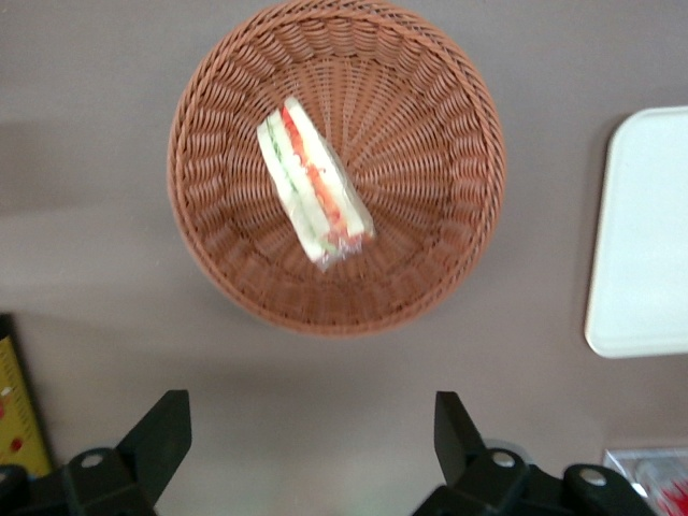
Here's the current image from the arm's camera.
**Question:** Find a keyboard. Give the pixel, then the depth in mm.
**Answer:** I don't see a keyboard.

